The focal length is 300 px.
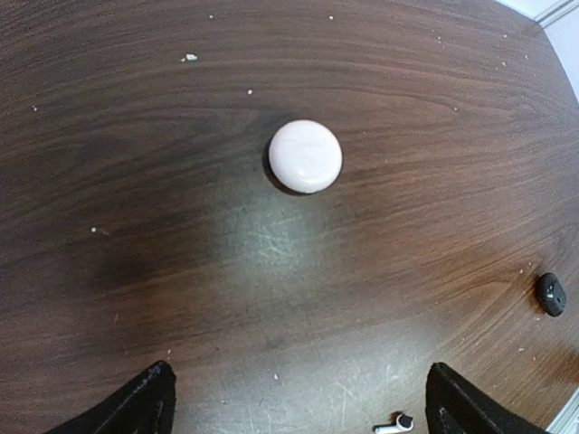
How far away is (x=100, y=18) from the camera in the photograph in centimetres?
17.7

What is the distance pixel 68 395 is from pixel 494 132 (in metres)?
0.461

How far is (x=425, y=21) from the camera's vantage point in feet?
0.930

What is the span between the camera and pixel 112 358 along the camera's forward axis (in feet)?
0.513

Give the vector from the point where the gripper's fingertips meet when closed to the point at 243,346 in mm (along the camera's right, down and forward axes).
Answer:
(-35, 24, 90)

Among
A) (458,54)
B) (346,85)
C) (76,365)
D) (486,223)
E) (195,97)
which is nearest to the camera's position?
(76,365)

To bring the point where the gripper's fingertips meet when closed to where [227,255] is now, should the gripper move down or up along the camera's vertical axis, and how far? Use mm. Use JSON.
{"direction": "up", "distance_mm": 35}

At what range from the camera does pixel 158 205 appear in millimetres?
178

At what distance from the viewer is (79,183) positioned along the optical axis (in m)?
0.163

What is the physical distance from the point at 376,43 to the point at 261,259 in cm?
22.8

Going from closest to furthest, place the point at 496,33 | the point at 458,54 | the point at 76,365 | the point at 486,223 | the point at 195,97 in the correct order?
the point at 76,365, the point at 195,97, the point at 486,223, the point at 458,54, the point at 496,33

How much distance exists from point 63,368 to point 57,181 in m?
0.124

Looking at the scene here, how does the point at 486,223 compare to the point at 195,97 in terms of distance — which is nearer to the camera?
the point at 195,97

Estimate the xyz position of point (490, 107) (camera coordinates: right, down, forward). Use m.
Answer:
(0.230, -0.142, 0.294)

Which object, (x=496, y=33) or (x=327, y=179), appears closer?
(x=327, y=179)

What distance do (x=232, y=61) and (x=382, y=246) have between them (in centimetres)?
18.1

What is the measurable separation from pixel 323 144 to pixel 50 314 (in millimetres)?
215

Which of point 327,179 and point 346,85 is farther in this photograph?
point 346,85

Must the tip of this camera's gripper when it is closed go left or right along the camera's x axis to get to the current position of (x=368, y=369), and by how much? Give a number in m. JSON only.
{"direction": "right", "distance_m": 0.052}

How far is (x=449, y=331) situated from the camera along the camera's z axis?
233mm

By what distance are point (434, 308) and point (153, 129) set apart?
0.834 ft

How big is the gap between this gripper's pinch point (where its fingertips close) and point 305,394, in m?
0.116

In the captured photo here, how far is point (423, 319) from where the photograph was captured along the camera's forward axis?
8.87 inches

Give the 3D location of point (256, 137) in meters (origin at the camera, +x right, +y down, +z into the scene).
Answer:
(-0.028, -0.061, 0.203)

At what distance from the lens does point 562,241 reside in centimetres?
31.6

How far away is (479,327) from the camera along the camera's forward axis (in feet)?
0.803

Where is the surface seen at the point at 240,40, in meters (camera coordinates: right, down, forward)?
(-0.046, -0.149, 0.210)
